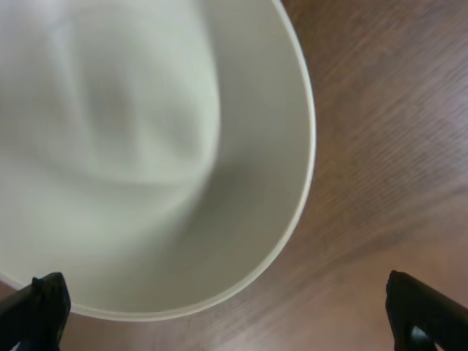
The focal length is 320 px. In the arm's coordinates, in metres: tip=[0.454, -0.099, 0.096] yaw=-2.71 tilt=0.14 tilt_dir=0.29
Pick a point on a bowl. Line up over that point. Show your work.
Bowl: at (113, 117)
Going straight down, the gripper lands at: (243, 170)
Offset right in the image ≈ -0.073 m
Offset up in the image ≈ 0.029 m
Image right, in the arm's axes = (cos(yaw), sin(yaw)) = (cos(-2.71), sin(-2.71)) = (-0.908, -0.418)
Image up, in the arm's axes = (-sin(yaw), cos(yaw)) = (0.418, -0.908)
Move = offset right × image right + offset up × image up = -0.073 × (-0.908, -0.418) + 0.029 × (0.418, -0.908) = (0.078, 0.004) m
Target = tip + move = (0.454, -0.099) + (0.078, 0.004) = (0.532, -0.095) m
Length of the move = √(0.078² + 0.004²) = 0.078 m
Lined up before moving (within 0.02 m)? 0.078 ≥ 0.02, so no
